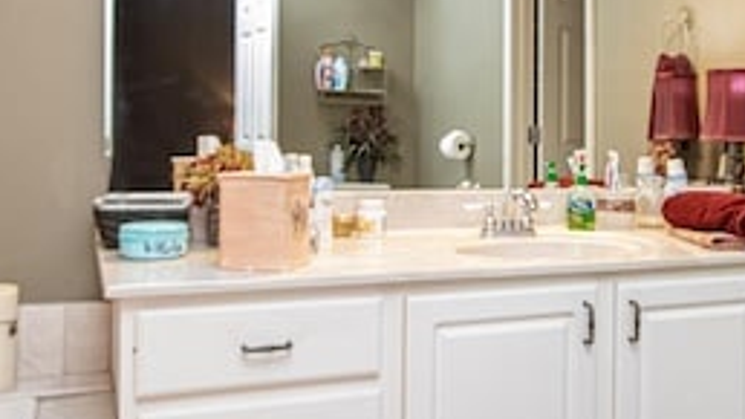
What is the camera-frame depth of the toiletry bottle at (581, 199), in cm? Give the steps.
Edge pixels: (581, 160), (580, 231)
Actual size parallel to the image plane ≈ 19.6 cm
Size in pixels = sqrt((581 - 580)^2 + (231 - 160)^2) = 71 px
Focal length ≈ 880 px
Depth = focal length * actual size / size in pixels = 880 * 19.6 / 71 = 242.9 cm
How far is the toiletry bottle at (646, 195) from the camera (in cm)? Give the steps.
Edge pixels: (649, 155), (647, 226)
Actual size parallel to the image plane ≈ 20.6 cm
Size in pixels = sqrt((649 - 647)^2 + (226 - 155)^2) = 71 px
Depth = focal length * actual size / size in pixels = 880 * 20.6 / 71 = 255.3 cm
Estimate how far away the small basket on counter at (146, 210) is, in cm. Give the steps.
Edge pixels: (94, 226), (188, 195)
Actual size parallel to the image plane ≈ 20.4 cm
Size in pixels = sqrt((188 - 94)^2 + (226 - 195)^2) = 99 px
Depth = focal length * actual size / size in pixels = 880 * 20.4 / 99 = 181.3 cm
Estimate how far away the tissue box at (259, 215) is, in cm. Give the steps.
Edge pixels: (265, 172), (265, 271)
Actual size parallel to the image plane ≈ 18.9 cm
Size in pixels = 271 - 172 = 99 px
Depth = focal length * actual size / size in pixels = 880 * 18.9 / 99 = 168.0 cm
